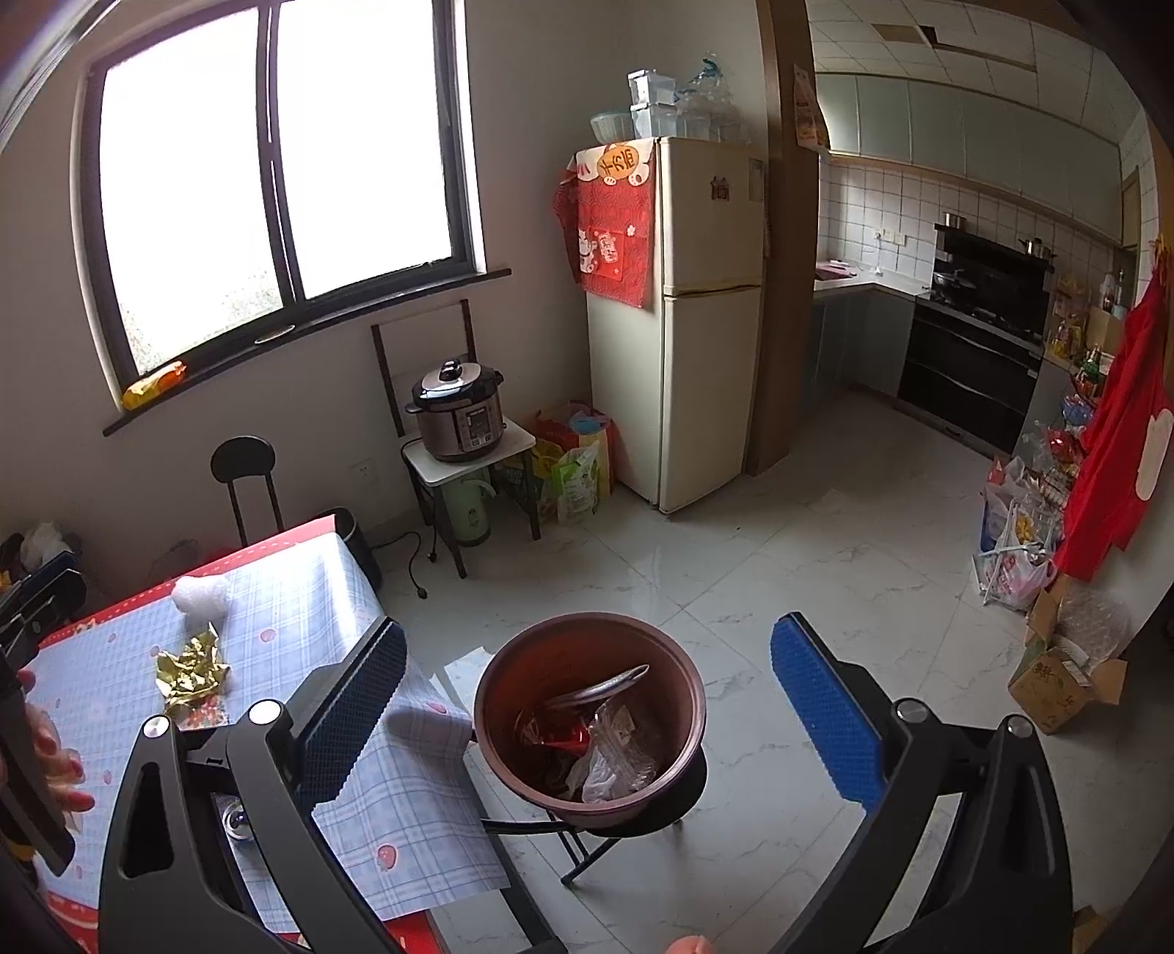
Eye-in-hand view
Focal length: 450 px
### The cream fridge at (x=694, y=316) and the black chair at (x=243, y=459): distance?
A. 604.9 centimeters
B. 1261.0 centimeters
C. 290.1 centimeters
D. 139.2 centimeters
D

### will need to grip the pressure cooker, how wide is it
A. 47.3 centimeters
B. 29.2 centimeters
B

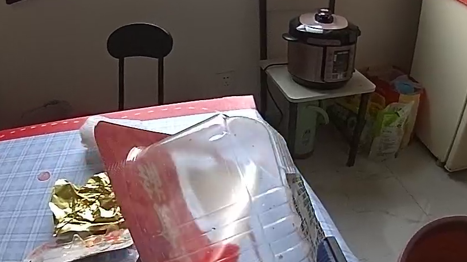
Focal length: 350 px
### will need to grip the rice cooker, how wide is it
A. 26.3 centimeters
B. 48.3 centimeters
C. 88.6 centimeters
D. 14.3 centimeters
A

